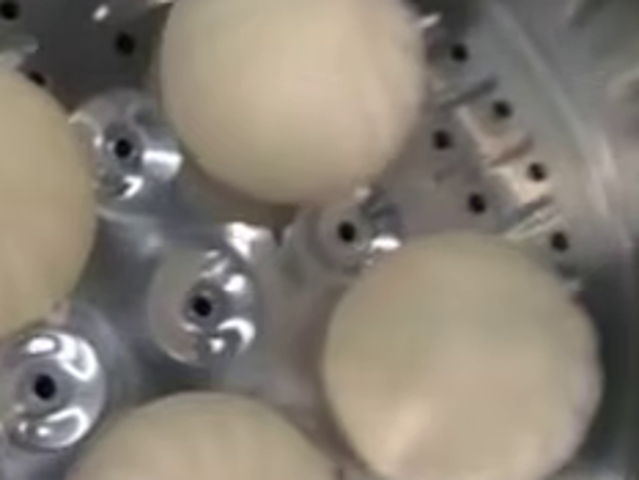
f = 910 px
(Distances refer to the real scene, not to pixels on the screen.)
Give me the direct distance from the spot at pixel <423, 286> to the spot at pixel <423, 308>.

0.6 centimeters

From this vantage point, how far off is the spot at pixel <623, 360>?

26.7 centimeters

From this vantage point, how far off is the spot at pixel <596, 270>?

27.7 centimeters

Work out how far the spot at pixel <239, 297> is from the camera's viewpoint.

25.4 centimeters

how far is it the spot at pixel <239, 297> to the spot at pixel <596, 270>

10.4 centimeters

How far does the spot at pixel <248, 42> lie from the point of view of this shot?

24.4 centimeters

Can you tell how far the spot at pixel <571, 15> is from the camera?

27.9 centimeters

